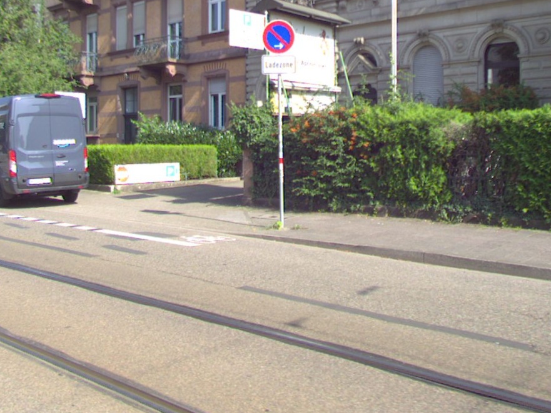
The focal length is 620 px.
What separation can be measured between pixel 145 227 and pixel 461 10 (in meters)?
10.5

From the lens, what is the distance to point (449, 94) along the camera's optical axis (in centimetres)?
1714

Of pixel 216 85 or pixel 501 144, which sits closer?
pixel 501 144

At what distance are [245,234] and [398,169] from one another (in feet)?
10.3

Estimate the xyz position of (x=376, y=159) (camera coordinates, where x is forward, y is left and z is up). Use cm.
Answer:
(1185, -194, 87)

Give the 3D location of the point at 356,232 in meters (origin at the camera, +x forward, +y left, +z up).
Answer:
(10.44, -1.34, -0.41)

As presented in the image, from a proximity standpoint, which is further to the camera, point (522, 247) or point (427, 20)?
point (427, 20)

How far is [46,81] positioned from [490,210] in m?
20.8

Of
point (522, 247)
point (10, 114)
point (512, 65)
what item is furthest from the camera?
point (512, 65)

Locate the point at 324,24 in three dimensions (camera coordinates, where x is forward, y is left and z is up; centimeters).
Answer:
(1601, -129, 463)

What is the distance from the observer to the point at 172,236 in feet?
35.8

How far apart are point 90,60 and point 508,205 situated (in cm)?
2432

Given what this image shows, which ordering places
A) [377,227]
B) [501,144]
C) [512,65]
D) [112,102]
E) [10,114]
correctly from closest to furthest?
1. [501,144]
2. [377,227]
3. [10,114]
4. [512,65]
5. [112,102]

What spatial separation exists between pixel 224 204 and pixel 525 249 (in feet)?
26.6

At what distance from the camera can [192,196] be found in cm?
1781

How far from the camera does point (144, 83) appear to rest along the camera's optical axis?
2640 cm

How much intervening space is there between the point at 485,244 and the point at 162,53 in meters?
19.3

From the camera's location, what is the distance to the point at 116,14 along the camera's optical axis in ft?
91.3

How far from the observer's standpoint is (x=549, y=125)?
9.73 metres

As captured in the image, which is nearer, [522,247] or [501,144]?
[522,247]

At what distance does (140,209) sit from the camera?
594 inches

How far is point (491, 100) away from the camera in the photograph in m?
14.8

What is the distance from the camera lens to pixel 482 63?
16647 millimetres
